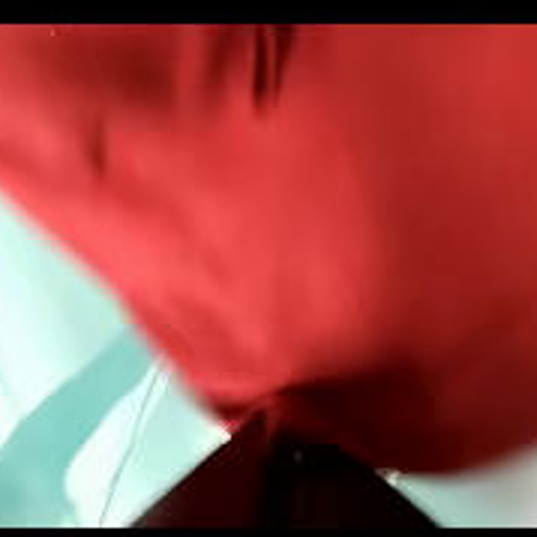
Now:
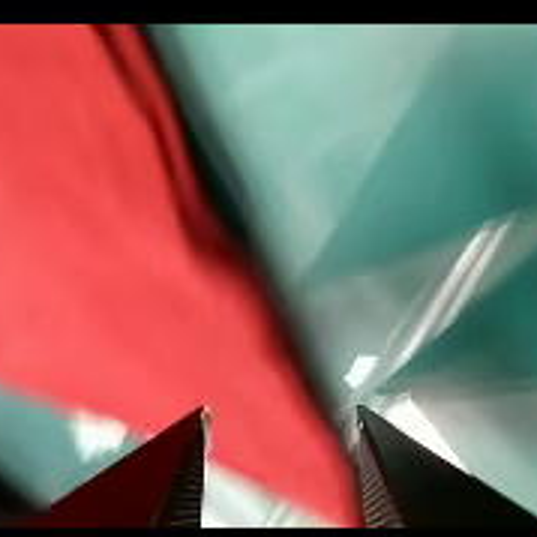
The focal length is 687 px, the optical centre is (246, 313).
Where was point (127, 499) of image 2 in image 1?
on the gripper
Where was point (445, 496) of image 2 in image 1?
on the gripper
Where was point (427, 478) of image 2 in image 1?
on the gripper
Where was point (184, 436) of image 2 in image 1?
on the gripper
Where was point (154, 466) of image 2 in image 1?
on the gripper
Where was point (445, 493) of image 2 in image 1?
on the gripper
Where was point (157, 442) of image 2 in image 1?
on the gripper
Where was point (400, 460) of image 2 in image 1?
on the gripper
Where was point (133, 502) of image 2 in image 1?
on the gripper
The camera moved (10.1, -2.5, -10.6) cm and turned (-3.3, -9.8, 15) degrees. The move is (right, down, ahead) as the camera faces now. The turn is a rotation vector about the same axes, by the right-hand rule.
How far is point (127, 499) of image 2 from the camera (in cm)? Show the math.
In image 1: it moves with the camera, so can't triangulate
Depth by eye: about 11.6 cm
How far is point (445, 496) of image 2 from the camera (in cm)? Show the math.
In image 1: it moves with the camera, so can't triangulate
Depth by eye: about 11.5 cm
